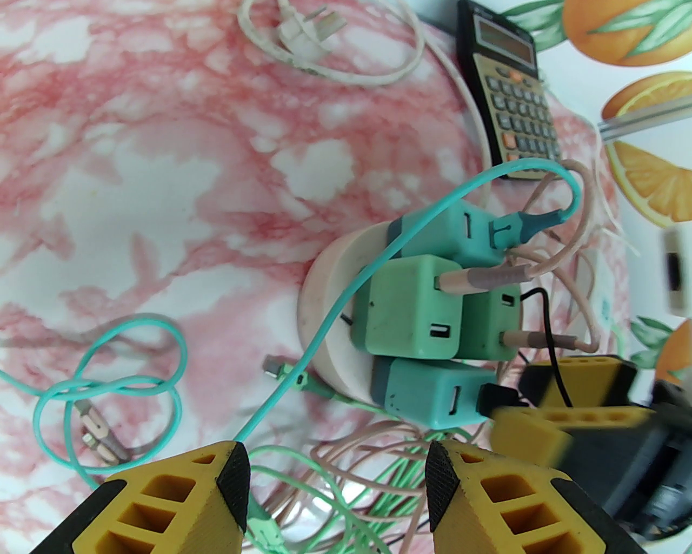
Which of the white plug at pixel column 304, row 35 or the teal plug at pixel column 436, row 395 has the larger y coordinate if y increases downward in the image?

the teal plug

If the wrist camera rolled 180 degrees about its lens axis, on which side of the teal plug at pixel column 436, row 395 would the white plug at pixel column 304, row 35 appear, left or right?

right

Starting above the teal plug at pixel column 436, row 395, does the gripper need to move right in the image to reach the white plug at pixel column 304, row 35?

no

